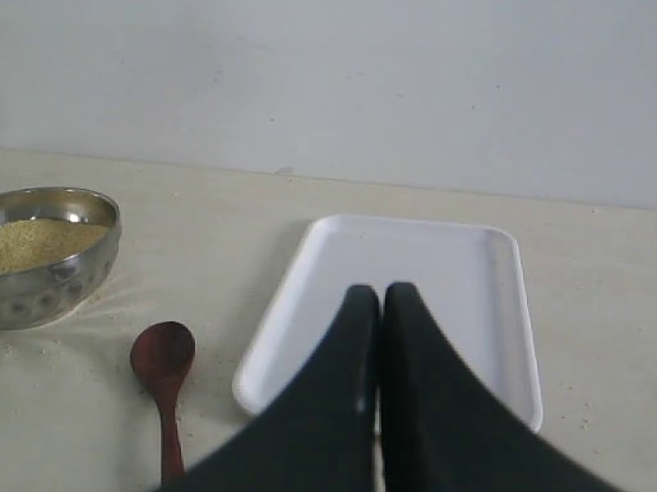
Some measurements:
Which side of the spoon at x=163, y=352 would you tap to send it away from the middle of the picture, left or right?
Right.
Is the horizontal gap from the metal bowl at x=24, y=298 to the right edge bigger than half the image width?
Yes.
